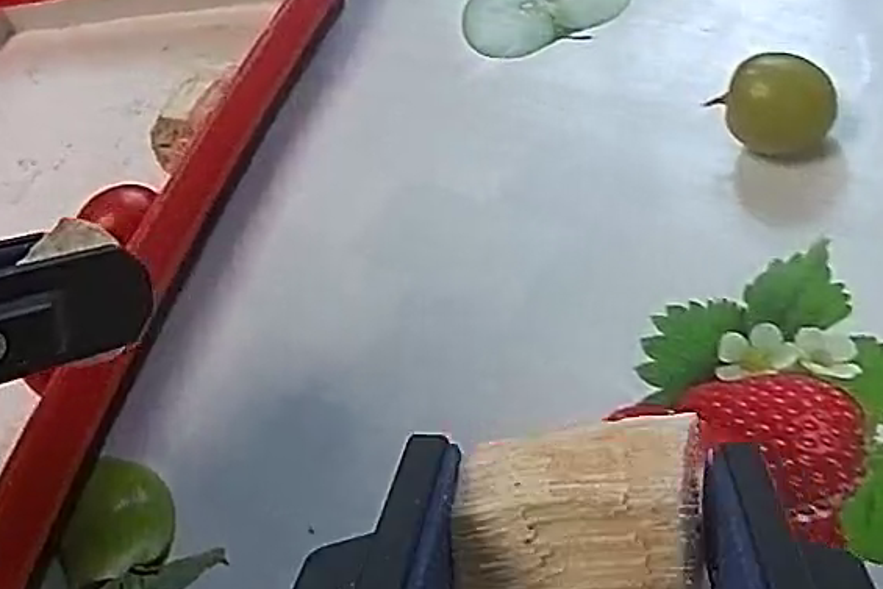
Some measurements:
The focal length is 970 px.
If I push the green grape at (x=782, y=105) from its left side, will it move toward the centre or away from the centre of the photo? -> Away from the centre
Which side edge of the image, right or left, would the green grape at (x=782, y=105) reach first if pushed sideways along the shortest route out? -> Right
